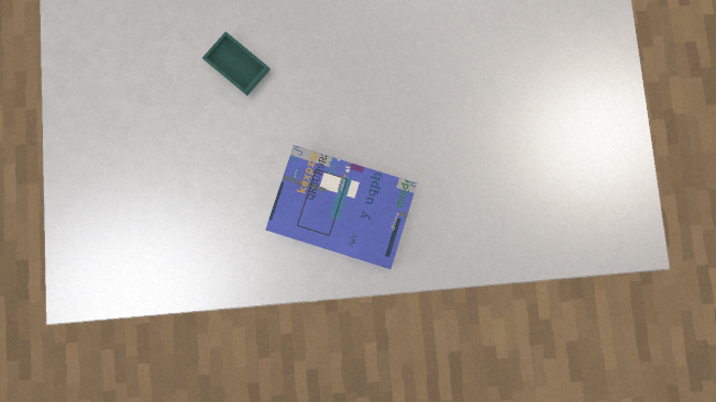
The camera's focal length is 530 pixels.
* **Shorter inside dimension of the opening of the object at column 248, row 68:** 4 cm
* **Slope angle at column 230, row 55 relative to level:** 0°
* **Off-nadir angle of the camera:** 3°
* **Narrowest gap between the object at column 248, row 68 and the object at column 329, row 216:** 11 cm
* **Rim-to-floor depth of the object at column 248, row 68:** 1 cm
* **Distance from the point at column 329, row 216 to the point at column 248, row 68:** 25 cm
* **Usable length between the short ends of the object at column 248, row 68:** 7 cm
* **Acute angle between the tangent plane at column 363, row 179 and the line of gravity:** 90°
